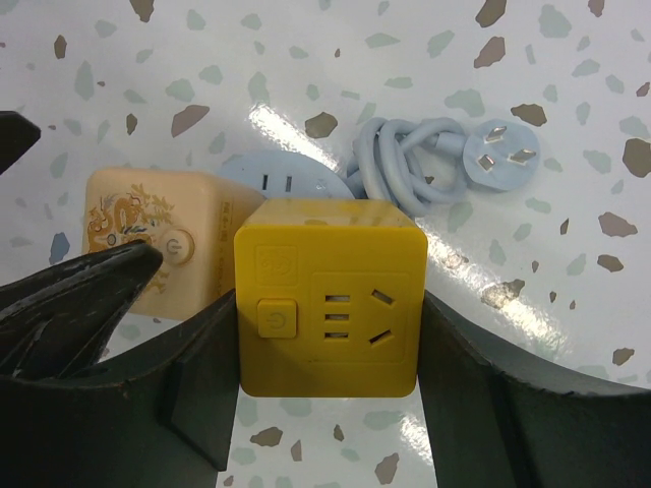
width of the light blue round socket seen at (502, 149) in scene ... 4 cm.
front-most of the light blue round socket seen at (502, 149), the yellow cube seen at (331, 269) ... The yellow cube.
